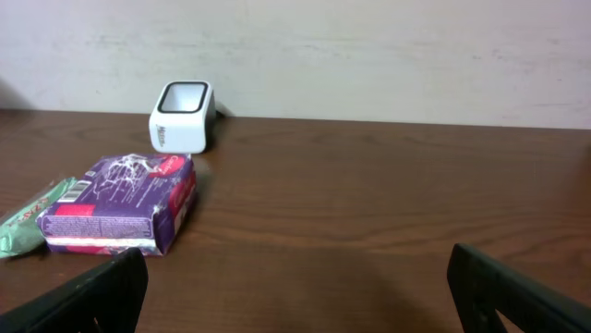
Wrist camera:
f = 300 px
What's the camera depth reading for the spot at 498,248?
31.7 centimetres.
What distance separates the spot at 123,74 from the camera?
59.7 centimetres.
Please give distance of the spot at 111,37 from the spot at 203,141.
29.8 centimetres.
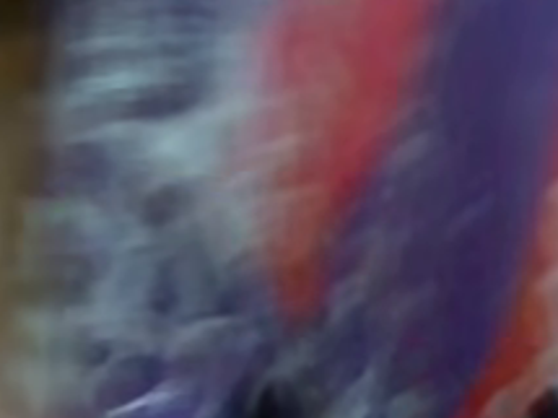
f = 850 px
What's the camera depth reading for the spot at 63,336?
17.0 centimetres.
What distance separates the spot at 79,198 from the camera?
16.2 centimetres.
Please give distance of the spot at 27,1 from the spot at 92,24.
1.3 centimetres.
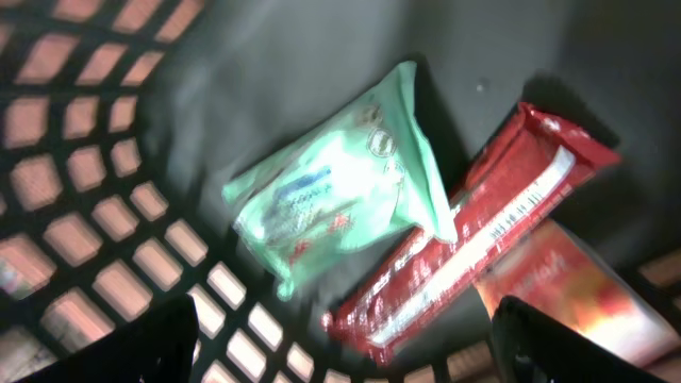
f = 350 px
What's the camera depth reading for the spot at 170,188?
21.7 centimetres.
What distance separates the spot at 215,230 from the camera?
22.4 centimetres.
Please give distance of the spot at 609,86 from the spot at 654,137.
3.3 centimetres.
